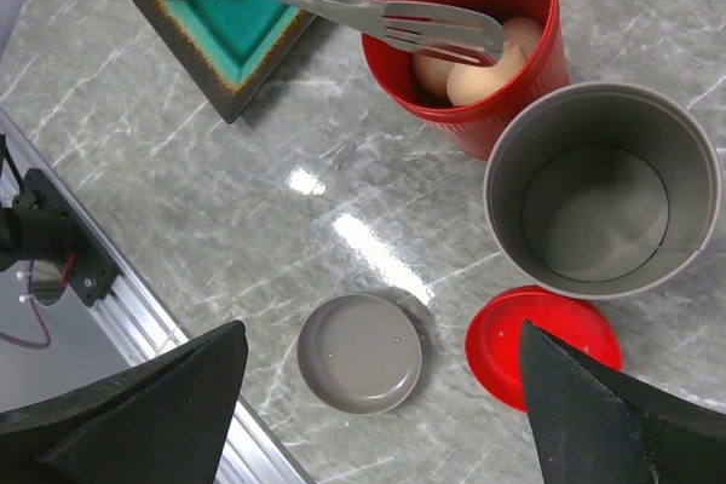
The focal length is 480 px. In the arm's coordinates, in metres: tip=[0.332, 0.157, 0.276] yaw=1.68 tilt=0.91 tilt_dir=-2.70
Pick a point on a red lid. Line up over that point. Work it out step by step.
Red lid: at (576, 322)
Going straight down, the gripper lands at: (504, 291)
Offset right in the image ≈ 0.049 m
Offset up in the image ≈ -0.022 m
Image right, in the arm's axes = (cos(yaw), sin(yaw)) = (cos(1.68), sin(1.68)) = (-0.109, 0.994)
Image up, in the arm's axes = (-sin(yaw), cos(yaw)) = (-0.994, -0.109)
Move = offset right × image right + offset up × image up = 0.049 × (-0.109, 0.994) + (-0.022) × (-0.994, -0.109) = (0.017, 0.051) m
Target = tip + move = (0.332, 0.157) + (0.017, 0.051) = (0.349, 0.208) m
Length of the move = √(0.017² + 0.051²) = 0.054 m
Lined up before moving (within 0.02 m)? 0.054 ≥ 0.02, so no
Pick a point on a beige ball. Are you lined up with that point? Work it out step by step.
Beige ball: at (523, 29)
Going straight down, the gripper lands at: (504, 291)
Offset right in the image ≈ 0.013 m
Offset up in the image ≈ 0.185 m
Image right, in the arm's axes = (cos(yaw), sin(yaw)) = (cos(1.68), sin(1.68)) = (-0.109, 0.994)
Image up, in the arm's axes = (-sin(yaw), cos(yaw)) = (-0.994, -0.109)
Move = offset right × image right + offset up × image up = 0.013 × (-0.109, 0.994) + 0.185 × (-0.994, -0.109) = (-0.185, -0.007) m
Target = tip + move = (0.332, 0.157) + (-0.185, -0.007) = (0.147, 0.150) m
Length of the move = √((-0.185)² + (-0.007)²) = 0.185 m
Lined up (within 0.02 m)? 0.185 ≥ 0.02, so no
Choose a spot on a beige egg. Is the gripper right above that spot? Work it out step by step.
Beige egg: at (468, 84)
Going straight down, the gripper lands at: (504, 291)
Offset right in the image ≈ -0.008 m
Offset up in the image ≈ 0.126 m
Image right, in the arm's axes = (cos(yaw), sin(yaw)) = (cos(1.68), sin(1.68)) = (-0.109, 0.994)
Image up, in the arm's axes = (-sin(yaw), cos(yaw)) = (-0.994, -0.109)
Move = offset right × image right + offset up × image up = -0.008 × (-0.109, 0.994) + 0.126 × (-0.994, -0.109) = (-0.124, -0.022) m
Target = tip + move = (0.332, 0.157) + (-0.124, -0.022) = (0.208, 0.135) m
Length of the move = √((-0.124)² + (-0.022)²) = 0.126 m
Lined up (within 0.02 m)? 0.126 ≥ 0.02, so no
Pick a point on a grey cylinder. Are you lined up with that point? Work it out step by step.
Grey cylinder: at (603, 177)
Going straight down, the gripper lands at: (504, 291)
Offset right in the image ≈ 0.066 m
Offset up in the image ≈ 0.086 m
Image right, in the arm's axes = (cos(yaw), sin(yaw)) = (cos(1.68), sin(1.68)) = (-0.109, 0.994)
Image up, in the arm's axes = (-sin(yaw), cos(yaw)) = (-0.994, -0.109)
Move = offset right × image right + offset up × image up = 0.066 × (-0.109, 0.994) + 0.086 × (-0.994, -0.109) = (-0.093, 0.056) m
Target = tip + move = (0.332, 0.157) + (-0.093, 0.056) = (0.239, 0.213) m
Length of the move = √((-0.093)² + 0.056²) = 0.109 m
Lined up (within 0.02 m)? 0.109 ≥ 0.02, so no
